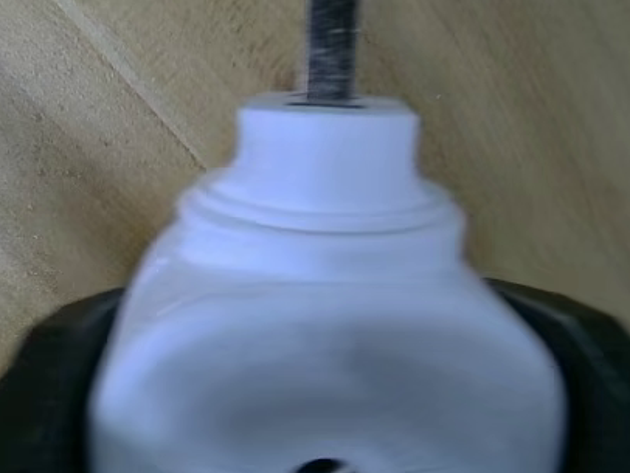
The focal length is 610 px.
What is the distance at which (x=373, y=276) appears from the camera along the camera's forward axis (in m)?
0.070

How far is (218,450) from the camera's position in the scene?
0.068 metres

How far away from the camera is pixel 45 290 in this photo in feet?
0.338

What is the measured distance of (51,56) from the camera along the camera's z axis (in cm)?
9.2

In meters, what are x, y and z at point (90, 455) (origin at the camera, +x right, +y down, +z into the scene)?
(-0.026, 0.025, 0.068)

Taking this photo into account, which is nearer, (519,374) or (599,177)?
(519,374)

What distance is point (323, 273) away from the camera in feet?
0.225

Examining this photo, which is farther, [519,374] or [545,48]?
[545,48]

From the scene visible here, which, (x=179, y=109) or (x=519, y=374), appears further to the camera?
(x=179, y=109)

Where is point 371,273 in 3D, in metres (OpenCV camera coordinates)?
(0.006, 0.004, 0.070)

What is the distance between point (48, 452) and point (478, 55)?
8.6 centimetres

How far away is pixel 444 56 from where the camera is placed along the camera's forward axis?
0.102 metres

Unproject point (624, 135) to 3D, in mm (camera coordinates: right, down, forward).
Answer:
(54, -18, 111)

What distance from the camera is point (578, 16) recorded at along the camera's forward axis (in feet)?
0.339

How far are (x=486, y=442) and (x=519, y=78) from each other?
62 millimetres

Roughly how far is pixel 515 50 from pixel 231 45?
0.047 m

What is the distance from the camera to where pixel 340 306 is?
0.067 meters

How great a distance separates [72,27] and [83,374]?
0.055 metres

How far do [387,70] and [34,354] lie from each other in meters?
0.069

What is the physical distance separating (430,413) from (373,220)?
23mm

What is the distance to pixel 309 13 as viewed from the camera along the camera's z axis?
0.274ft
